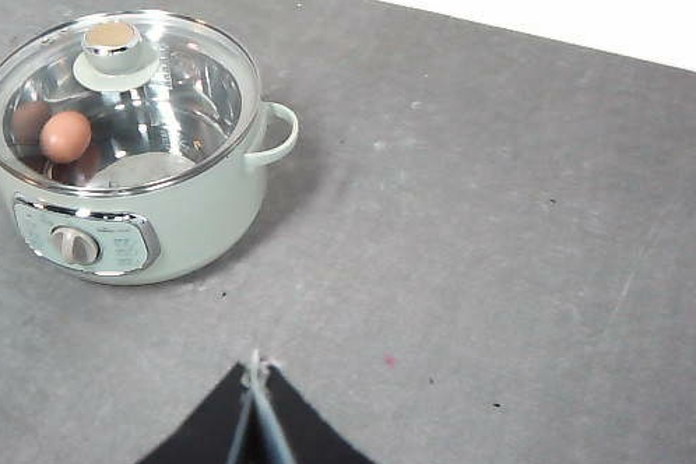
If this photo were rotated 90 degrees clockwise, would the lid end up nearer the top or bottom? top
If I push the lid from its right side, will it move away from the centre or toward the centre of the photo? away from the centre
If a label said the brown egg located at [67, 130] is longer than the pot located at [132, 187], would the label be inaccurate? yes
